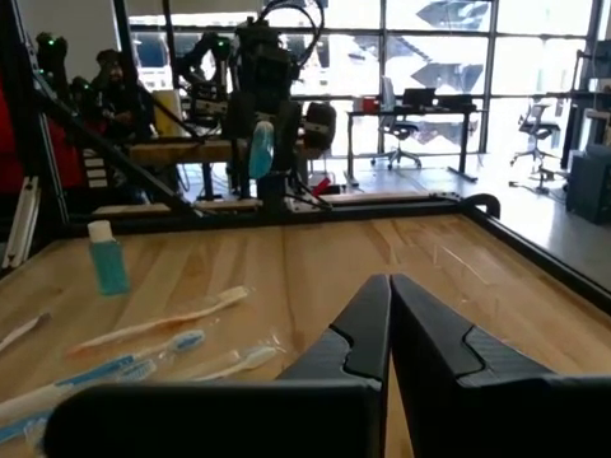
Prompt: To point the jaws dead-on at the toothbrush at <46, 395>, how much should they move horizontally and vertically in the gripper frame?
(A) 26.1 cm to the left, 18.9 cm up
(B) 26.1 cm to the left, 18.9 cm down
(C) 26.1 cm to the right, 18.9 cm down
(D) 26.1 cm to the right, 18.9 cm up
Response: (B)

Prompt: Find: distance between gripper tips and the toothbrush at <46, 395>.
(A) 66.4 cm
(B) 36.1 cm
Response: (B)

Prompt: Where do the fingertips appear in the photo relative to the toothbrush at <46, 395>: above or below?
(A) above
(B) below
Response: (A)

